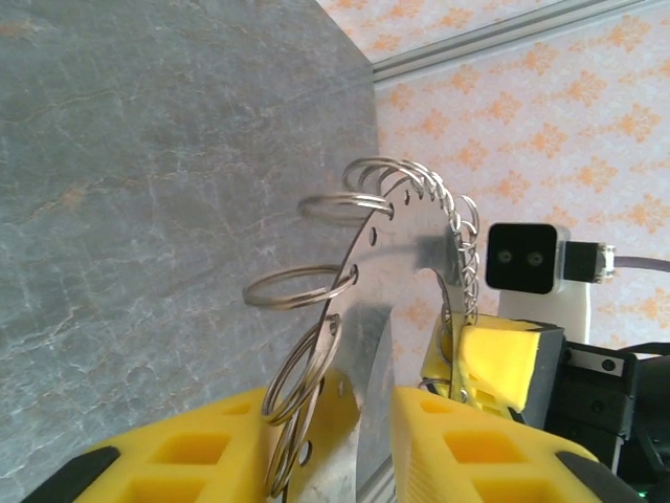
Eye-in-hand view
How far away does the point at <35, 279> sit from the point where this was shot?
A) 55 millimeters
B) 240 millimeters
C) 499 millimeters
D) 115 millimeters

B) 240 millimeters

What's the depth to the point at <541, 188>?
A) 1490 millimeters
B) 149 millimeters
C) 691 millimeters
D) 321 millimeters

C) 691 millimeters

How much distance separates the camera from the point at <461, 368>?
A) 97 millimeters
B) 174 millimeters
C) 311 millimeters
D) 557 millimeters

B) 174 millimeters

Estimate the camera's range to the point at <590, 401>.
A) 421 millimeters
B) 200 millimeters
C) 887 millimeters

B) 200 millimeters

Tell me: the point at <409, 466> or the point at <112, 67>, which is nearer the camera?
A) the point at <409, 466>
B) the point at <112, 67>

A) the point at <409, 466>

